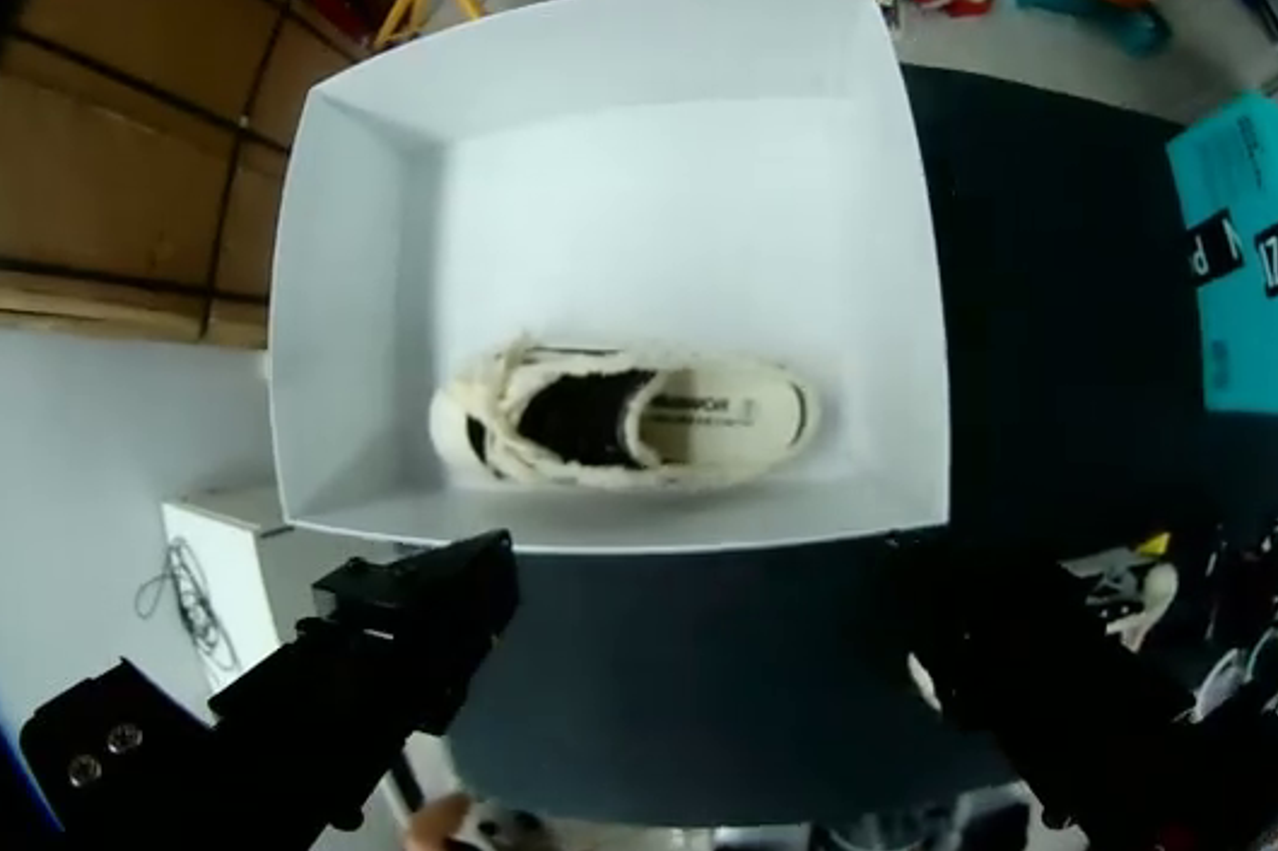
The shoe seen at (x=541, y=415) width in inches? 2.8 inches
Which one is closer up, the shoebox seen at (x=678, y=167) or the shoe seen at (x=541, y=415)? the shoe
